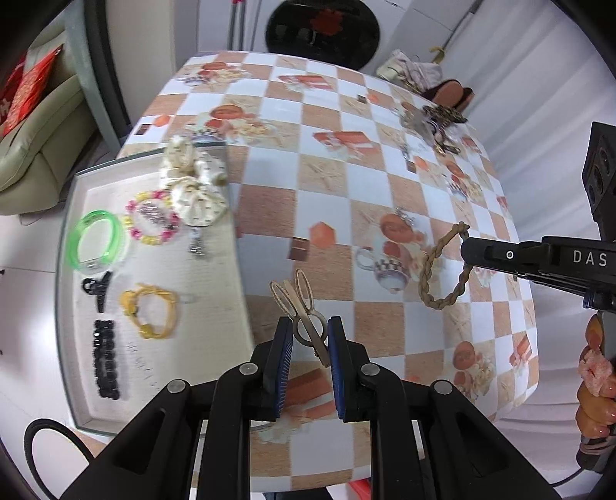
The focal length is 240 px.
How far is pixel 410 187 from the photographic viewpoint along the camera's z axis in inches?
12.99

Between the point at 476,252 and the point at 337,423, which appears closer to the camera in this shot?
the point at 476,252

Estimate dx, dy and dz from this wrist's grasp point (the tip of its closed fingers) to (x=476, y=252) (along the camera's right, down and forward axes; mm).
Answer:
(113, -42, 3)

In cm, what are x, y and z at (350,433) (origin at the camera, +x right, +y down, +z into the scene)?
(4.2, 17.9, 20.0)

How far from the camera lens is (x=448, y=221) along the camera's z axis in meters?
0.332

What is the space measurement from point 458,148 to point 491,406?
1.704ft

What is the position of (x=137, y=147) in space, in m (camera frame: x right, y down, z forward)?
(-0.244, -0.163, 0.238)

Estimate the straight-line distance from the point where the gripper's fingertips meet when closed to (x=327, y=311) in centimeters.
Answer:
11.1

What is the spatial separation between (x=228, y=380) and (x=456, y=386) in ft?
1.030

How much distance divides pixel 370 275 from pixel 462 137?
19.94 inches

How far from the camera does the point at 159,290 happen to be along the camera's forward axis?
0.642 feet

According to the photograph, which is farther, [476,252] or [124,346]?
[124,346]

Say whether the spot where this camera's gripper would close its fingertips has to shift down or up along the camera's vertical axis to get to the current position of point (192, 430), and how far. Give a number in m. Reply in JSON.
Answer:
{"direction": "down", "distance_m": 0.021}

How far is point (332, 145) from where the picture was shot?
1.034 feet

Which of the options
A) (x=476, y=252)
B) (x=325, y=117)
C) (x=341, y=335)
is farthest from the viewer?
(x=325, y=117)

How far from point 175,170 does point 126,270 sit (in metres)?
0.117

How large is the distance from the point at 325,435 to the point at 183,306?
19.1cm

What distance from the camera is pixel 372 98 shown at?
0.392 meters

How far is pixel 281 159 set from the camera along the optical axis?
285 millimetres

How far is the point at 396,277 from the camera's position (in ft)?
0.892

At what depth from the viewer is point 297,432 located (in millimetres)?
191

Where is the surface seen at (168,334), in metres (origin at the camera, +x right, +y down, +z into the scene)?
(-0.133, 0.067, 0.186)

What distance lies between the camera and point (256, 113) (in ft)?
0.994

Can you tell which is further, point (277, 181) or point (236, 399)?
point (277, 181)

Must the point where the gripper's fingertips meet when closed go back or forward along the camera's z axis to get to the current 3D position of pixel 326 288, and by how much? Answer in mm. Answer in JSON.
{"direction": "forward", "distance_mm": 116}

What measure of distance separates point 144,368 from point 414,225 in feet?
1.200

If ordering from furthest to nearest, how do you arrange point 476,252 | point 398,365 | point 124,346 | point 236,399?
point 398,365
point 124,346
point 476,252
point 236,399
